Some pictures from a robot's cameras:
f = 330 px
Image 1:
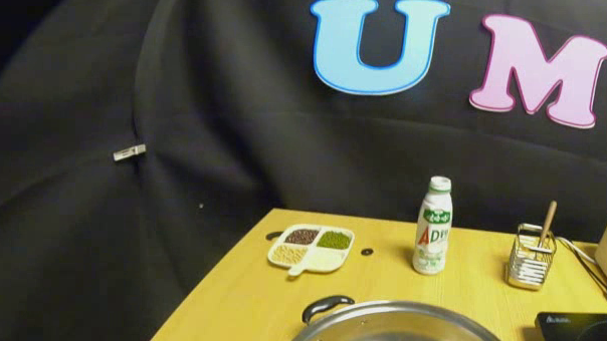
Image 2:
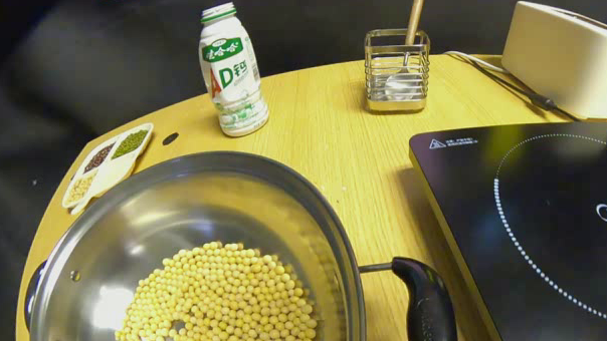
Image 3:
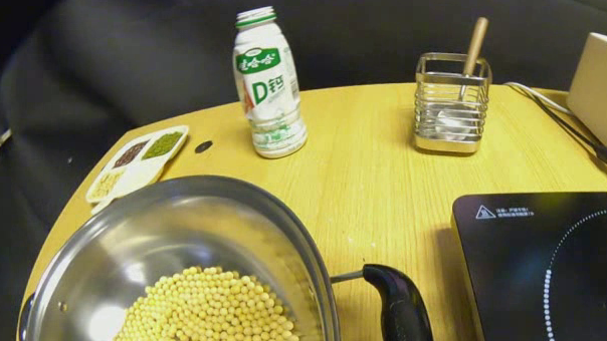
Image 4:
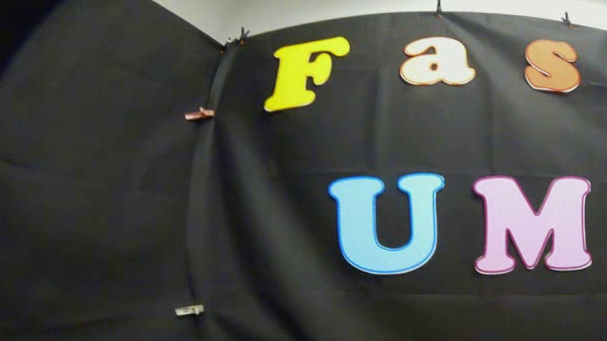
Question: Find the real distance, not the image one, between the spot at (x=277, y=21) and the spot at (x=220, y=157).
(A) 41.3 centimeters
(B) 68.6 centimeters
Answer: B

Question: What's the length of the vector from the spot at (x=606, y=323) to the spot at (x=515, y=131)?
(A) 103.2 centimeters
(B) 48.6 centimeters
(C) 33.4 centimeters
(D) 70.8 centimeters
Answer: D

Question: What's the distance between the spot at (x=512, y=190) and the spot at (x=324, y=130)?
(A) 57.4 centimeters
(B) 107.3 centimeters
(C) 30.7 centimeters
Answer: A

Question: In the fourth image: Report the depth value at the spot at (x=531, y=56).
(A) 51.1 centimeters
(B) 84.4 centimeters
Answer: B

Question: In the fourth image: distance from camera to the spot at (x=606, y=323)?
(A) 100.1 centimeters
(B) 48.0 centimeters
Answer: B

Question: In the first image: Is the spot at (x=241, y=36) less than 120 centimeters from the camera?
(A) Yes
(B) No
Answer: A

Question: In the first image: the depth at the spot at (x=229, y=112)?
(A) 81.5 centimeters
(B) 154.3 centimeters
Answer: A

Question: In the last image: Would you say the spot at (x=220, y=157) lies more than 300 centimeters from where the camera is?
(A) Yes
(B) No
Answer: B

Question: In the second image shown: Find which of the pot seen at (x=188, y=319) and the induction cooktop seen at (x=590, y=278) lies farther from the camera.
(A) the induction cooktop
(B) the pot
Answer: B

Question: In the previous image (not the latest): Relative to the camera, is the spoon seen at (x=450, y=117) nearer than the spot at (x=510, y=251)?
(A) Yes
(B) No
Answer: B

